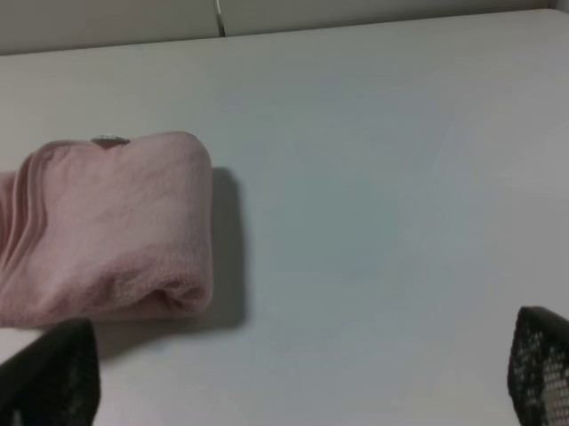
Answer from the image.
The distance between the camera and point (x=194, y=392) comes out to 38 cm.
Point (x=316, y=27) lies at a distance from point (x=260, y=270) of about 36 cm.
From the camera's viewpoint, the farther of point (x=111, y=121) and point (x=226, y=339) is point (x=111, y=121).
distance from point (x=194, y=392) to point (x=226, y=339) is roughly 4 cm
Straight-line distance, point (x=111, y=121) to point (x=347, y=261): 30 cm.
In this image, the depth of point (x=316, y=27) is roughly 66 cm.
